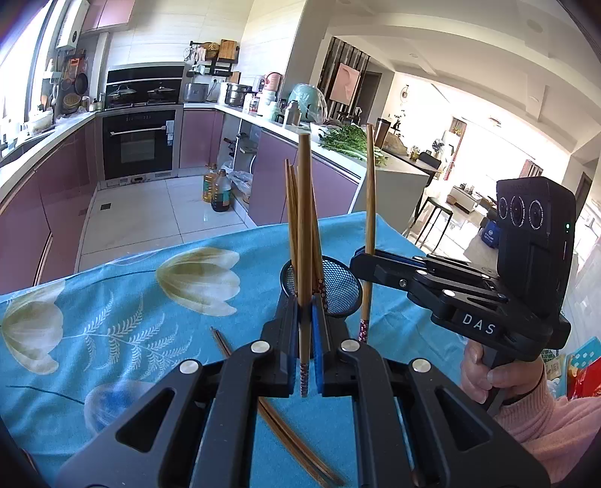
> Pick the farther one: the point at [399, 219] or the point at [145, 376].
point at [399, 219]
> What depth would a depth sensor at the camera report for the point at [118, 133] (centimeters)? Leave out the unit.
141.5
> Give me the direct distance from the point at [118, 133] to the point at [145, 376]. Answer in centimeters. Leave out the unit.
225.3
